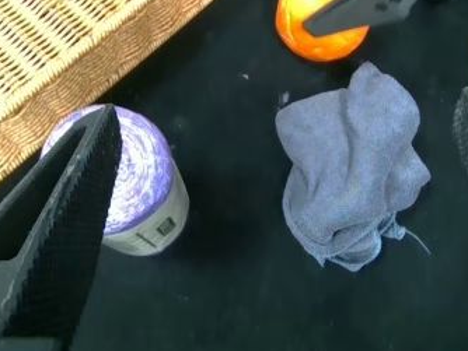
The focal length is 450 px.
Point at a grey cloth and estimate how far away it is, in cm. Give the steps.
Position in the image: (348, 129)
Endpoints: (314, 96), (392, 237)
Apparent span = √((392 - 314)² + (237 - 96)²) = 161 px
Real span ≈ 11.3 cm
Depth = focal length · real span / apparent span = 450 · 11.3 / 161 = 31.6 cm
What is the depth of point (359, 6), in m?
0.266
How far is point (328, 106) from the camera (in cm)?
30.5
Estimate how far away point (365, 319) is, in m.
0.296
